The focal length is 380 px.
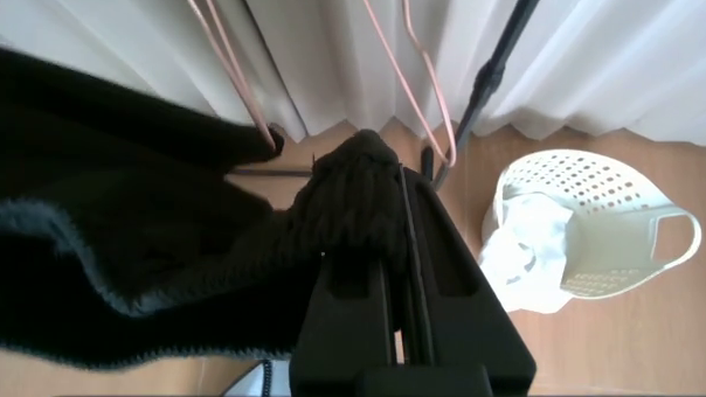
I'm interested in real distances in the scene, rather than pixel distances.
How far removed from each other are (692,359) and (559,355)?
1.287 feet

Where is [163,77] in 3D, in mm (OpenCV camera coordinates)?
(-538, -344, 1081)

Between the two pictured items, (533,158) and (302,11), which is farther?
(533,158)

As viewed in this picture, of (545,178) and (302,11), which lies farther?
(545,178)

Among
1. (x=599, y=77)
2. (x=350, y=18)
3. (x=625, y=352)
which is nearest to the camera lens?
(x=350, y=18)

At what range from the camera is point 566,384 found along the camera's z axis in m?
1.148

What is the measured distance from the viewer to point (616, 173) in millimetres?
1001

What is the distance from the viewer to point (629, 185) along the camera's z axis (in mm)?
992

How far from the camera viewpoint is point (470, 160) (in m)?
1.356

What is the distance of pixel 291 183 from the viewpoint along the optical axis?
138.7cm

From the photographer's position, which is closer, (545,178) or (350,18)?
(350,18)

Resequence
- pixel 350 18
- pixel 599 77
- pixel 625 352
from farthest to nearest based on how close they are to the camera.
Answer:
pixel 625 352 → pixel 599 77 → pixel 350 18

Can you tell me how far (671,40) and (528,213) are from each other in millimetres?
604

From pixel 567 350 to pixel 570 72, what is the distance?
0.840 m

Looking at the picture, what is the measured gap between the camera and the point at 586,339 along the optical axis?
1178mm

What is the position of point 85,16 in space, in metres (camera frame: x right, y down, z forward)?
(-0.584, -0.398, 0.831)

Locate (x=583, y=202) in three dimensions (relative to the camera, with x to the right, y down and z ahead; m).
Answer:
(0.731, 0.013, 1.180)

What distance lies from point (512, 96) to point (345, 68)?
0.479 meters

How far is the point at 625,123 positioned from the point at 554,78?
397mm

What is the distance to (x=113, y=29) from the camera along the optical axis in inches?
34.58

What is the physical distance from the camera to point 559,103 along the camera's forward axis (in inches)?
42.63

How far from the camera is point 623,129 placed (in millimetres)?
1323

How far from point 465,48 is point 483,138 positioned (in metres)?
0.519
